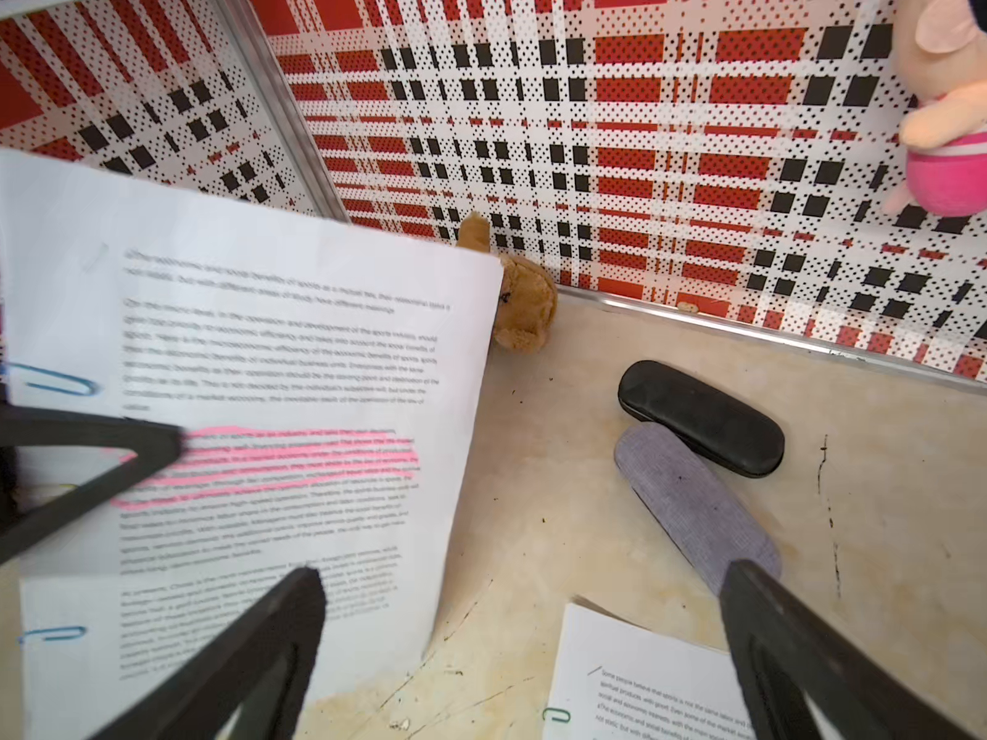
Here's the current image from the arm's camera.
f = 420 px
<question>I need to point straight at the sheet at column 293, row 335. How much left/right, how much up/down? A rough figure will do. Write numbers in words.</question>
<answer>Eleven centimetres to the left, then one centimetre up.</answer>
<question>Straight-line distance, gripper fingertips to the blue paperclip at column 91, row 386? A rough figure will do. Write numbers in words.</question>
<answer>Twenty centimetres.</answer>
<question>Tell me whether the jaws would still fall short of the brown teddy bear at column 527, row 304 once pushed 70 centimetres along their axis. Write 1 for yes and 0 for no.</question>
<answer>0</answer>
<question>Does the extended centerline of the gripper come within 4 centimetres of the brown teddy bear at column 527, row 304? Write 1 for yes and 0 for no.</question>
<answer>0</answer>
